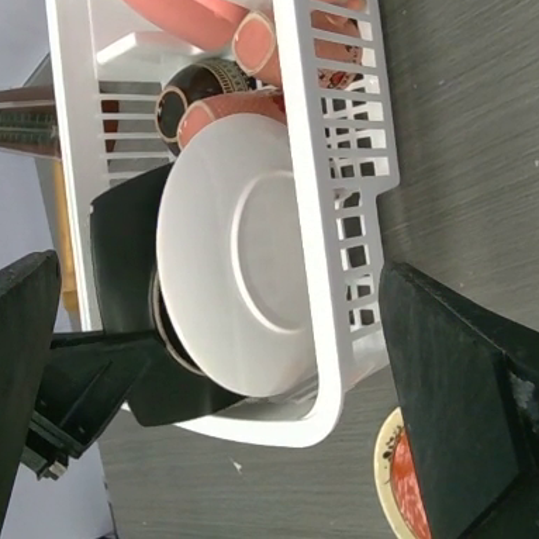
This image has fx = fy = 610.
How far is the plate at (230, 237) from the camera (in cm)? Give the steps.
True span ≈ 18.0 cm
Edges: (213, 123), (247, 394)
Span in pixels = √((247 - 213)² + (394 - 123)²) = 273 px
Depth = focal length · true span / span in pixels = 610 · 18.0 / 273 = 40.2 cm
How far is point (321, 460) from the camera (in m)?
0.57
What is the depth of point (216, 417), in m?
0.44
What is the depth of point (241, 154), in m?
0.41
